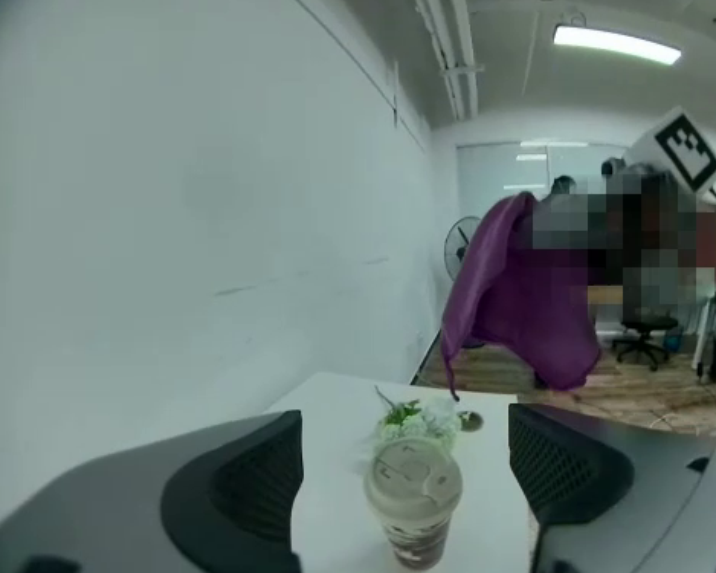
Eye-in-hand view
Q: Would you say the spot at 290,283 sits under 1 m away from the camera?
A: yes
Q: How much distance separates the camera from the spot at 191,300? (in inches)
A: Seen from the camera, the spot at 191,300 lies at a depth of 18.1 in.
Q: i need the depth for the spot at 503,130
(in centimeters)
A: The spot at 503,130 is at a depth of 212.1 cm.
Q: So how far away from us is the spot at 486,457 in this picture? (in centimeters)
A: The estimated depth of the spot at 486,457 from the camera is 30.9 cm.
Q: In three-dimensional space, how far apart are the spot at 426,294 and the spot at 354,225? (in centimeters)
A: A string stretched from the spot at 426,294 to the spot at 354,225 would measure 134.4 cm.
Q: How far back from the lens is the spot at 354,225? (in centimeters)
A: The camera is separated from the spot at 354,225 by 106.4 cm.
